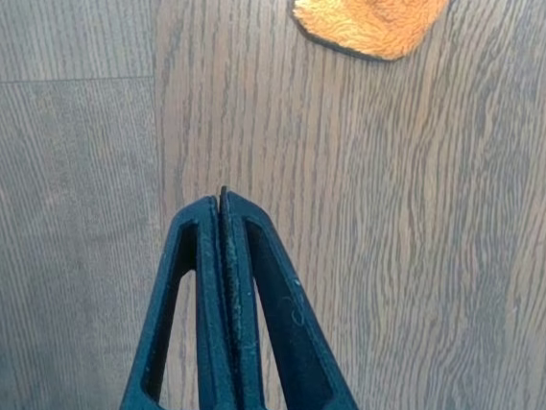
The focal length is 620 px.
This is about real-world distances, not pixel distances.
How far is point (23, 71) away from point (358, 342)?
0.314 meters

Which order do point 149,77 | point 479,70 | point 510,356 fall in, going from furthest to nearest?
point 510,356 > point 479,70 > point 149,77

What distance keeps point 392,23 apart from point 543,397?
1.085 feet

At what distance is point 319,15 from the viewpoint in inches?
15.34

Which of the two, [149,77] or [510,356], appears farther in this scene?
[510,356]

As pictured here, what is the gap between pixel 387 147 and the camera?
437 mm

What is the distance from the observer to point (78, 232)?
42.1cm

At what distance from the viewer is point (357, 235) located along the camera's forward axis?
1.489 feet

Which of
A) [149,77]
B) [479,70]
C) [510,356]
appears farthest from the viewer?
[510,356]

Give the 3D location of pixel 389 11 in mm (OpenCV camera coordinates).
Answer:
(65, -114, 384)

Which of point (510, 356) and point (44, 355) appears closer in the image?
point (44, 355)

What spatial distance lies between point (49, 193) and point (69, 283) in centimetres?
7.0

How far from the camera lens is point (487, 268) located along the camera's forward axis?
1.571ft

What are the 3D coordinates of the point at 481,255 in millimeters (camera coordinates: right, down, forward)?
(147, 38, 475)

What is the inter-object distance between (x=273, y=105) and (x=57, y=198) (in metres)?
0.161

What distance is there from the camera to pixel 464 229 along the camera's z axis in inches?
18.37

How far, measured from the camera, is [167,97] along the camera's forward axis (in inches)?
15.83

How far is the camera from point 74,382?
1.500 feet

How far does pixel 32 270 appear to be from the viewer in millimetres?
424

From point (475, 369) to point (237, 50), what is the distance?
0.309m

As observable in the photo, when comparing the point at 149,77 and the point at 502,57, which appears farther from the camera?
the point at 502,57

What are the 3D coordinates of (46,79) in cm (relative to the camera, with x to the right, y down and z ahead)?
(-14.9, -8.3, 38.7)

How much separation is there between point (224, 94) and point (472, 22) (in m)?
0.164
